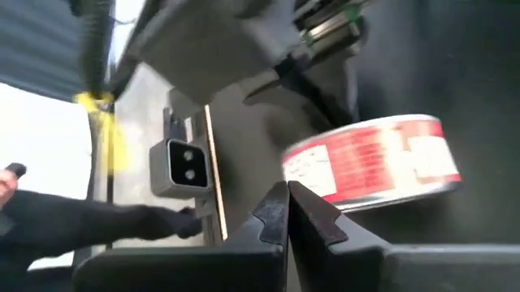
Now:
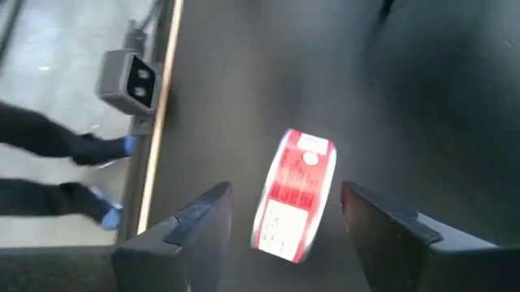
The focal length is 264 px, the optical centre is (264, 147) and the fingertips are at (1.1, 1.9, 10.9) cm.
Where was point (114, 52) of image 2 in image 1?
[153, 148]
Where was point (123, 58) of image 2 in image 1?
[163, 150]
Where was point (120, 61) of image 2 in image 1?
[162, 154]
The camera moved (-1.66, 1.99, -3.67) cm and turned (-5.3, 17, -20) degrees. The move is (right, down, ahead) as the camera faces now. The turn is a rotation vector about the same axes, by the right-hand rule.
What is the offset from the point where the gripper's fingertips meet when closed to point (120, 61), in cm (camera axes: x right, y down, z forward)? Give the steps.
Match in image 1: (162, 154)
Lens distortion: small
Without the rotation = (162, 154) rotated by (5.3, -17, 20) degrees = (67, 71)
Disparity in x = 67 - 120 = -53 px
Pixels from centre = 67 - 264 = -197 px
Depth = (focal length × move right - pixels from centre × move ahead) / disparity = (264 × (-1.66) - (-197) × (-3.67)) / (-53) = (-438.24 - 722.99) / (-53) = -1161.23 / (-53) = 21.9 cm
Right of the camera = (x - centre x) × depth / focal length = (120 - 264) × 21.9 / 264 = -11.9 cm
Down from the camera = (y - centre y) × depth / focal length = (61 - 147) × 21.9 / 264 = -7.1 cm
From the fingertips = (right, down, depth) - fingertips = (-11.9, -7.1, 21.9) - (1.1, 1.9, 10.9) = (-13.0, -9.0, 11.0) cm
Between the fingers? no
